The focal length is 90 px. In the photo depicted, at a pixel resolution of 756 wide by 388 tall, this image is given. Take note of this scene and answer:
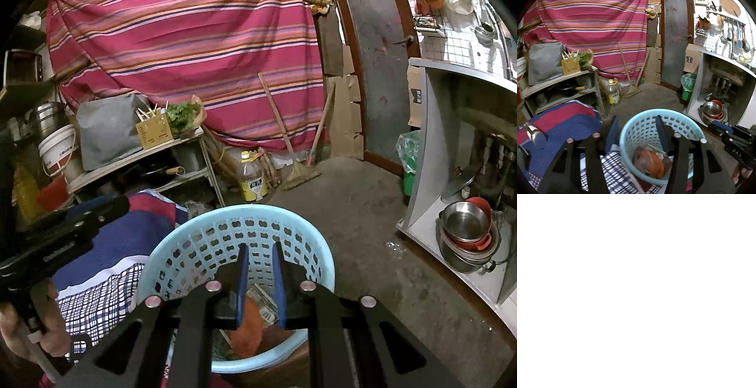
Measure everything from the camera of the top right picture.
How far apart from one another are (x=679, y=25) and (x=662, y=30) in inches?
12.99

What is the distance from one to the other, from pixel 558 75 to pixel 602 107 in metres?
0.541

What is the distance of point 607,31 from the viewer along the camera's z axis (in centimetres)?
93.5

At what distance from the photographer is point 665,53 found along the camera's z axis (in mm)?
1407

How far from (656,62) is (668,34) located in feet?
1.854

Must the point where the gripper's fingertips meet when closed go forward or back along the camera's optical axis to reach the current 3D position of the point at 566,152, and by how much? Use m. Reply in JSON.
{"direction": "back", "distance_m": 0.085}

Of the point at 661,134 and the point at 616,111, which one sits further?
the point at 616,111

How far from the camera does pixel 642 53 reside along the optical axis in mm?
1464

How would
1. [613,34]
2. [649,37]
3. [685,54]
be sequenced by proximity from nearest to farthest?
[613,34] < [685,54] < [649,37]

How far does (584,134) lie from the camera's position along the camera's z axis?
8.70 inches

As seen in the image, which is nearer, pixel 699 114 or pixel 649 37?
pixel 699 114

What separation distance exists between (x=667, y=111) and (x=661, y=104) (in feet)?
3.097

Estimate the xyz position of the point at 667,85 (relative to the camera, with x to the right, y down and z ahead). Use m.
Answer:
(0.564, -0.181, 1.619)

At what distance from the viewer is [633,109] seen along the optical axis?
3.676 ft

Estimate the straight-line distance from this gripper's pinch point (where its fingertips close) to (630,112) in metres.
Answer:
0.954

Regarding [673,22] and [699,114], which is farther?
[673,22]

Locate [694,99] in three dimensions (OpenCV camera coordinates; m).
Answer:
(0.612, 0.041, 0.840)

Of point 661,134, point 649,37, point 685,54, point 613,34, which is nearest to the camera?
point 661,134

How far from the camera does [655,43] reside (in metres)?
1.438

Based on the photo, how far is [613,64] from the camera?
4.023ft

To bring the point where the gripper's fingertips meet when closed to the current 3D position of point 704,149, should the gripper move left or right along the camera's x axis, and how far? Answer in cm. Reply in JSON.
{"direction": "right", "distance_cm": 5.7}

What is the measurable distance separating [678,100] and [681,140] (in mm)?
1358

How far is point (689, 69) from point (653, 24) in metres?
0.997

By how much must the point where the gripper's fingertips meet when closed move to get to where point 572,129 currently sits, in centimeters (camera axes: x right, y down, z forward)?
(-20.4, 7.6, 9.6)

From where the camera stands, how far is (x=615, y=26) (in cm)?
95.9

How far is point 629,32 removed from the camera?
115.6 centimetres

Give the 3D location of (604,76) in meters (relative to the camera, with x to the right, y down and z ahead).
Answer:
(-0.446, -0.254, 1.194)
